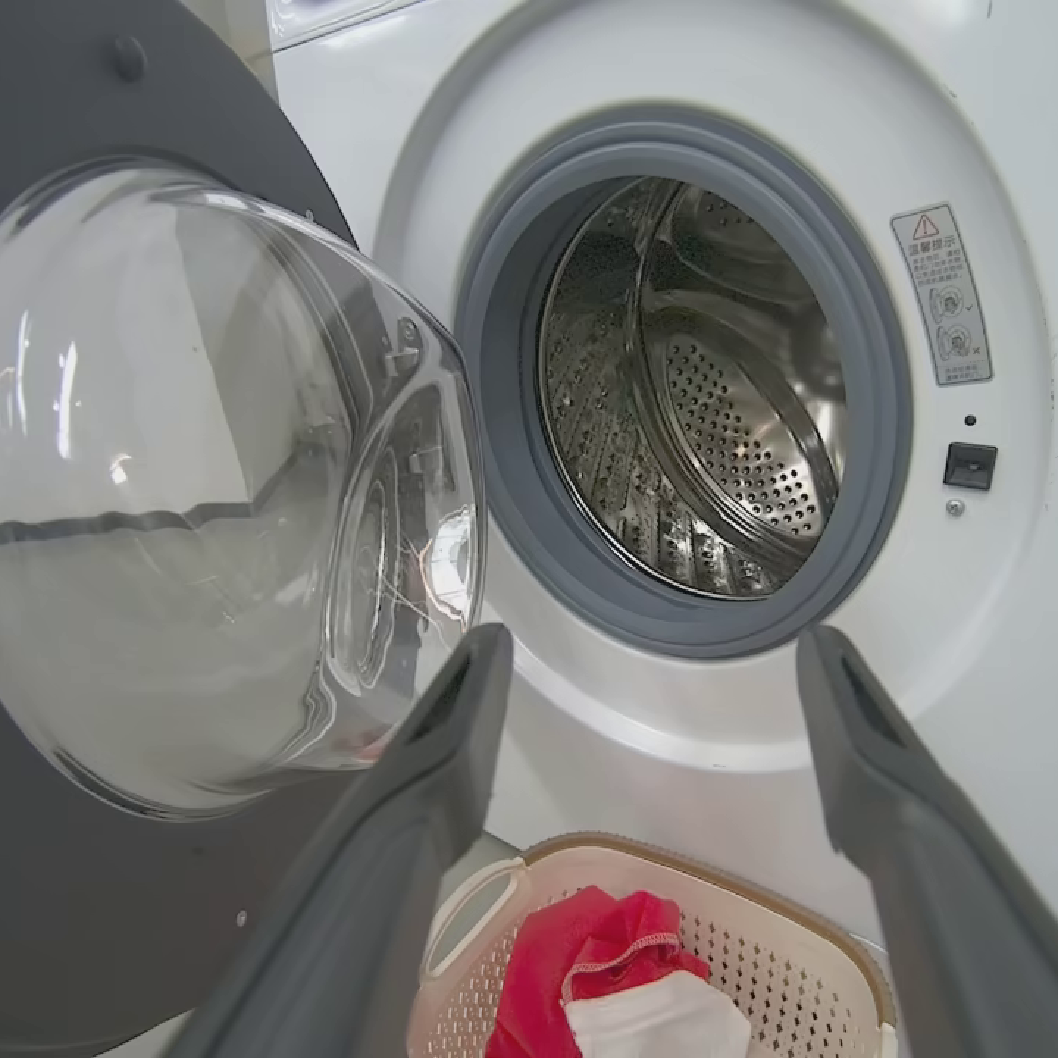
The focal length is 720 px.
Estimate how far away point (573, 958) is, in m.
0.436
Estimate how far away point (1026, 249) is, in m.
0.295
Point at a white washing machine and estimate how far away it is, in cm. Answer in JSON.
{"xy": [830, 252], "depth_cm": 35.3}
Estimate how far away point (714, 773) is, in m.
0.494
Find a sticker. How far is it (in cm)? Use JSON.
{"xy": [922, 229], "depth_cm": 32.7}
